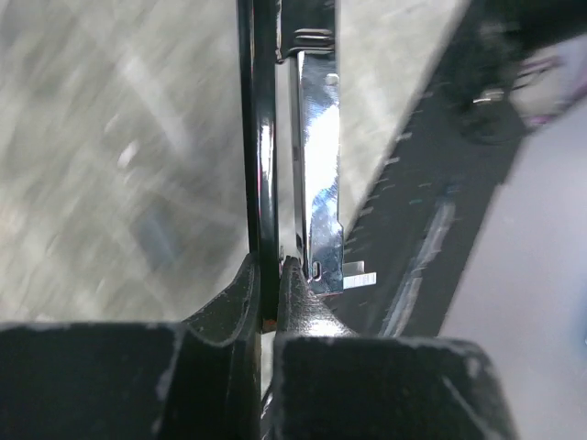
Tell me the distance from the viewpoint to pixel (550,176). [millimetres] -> Approximately 352 mm
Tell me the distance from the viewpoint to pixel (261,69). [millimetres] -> Approximately 116 mm
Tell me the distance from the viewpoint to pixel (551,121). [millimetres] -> Approximately 348 mm
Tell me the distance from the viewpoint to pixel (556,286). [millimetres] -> Approximately 366 mm
